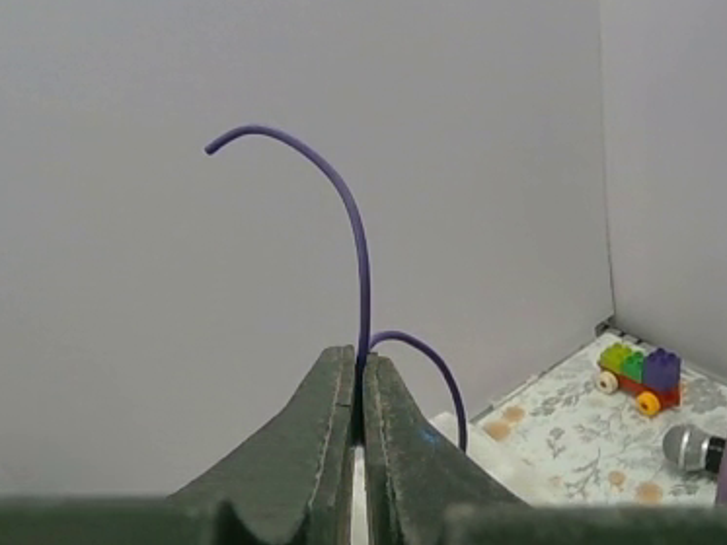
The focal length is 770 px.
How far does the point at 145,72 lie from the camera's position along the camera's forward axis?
63.8 cm

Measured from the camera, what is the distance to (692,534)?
0.033 metres

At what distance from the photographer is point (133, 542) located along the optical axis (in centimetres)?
3.3

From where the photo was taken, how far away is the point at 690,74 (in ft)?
2.793

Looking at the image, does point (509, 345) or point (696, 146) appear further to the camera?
point (509, 345)

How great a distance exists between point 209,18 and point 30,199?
0.213 meters

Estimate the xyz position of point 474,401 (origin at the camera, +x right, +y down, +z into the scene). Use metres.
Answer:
(0.146, 0.170, 1.000)

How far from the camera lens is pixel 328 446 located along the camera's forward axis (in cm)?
9.5

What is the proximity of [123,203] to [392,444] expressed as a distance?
609 millimetres

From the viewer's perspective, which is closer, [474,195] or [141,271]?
[141,271]

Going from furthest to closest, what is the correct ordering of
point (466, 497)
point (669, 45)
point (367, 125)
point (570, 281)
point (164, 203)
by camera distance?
point (570, 281), point (669, 45), point (367, 125), point (164, 203), point (466, 497)

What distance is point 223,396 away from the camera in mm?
777

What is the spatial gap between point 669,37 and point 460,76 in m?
0.246

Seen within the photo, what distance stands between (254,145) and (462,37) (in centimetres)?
26.3

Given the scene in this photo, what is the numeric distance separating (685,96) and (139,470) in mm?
719

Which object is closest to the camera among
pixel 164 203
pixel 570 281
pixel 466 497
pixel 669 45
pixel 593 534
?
pixel 593 534

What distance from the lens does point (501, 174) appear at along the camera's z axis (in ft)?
2.976

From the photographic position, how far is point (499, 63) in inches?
33.51

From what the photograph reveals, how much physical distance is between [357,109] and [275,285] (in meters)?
0.194

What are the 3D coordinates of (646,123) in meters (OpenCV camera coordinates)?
(0.345, -0.182, 0.929)

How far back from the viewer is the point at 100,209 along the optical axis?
652 mm

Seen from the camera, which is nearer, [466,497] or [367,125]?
[466,497]

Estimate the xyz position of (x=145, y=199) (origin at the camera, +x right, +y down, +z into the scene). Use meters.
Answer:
(-0.191, -0.064, 0.672)
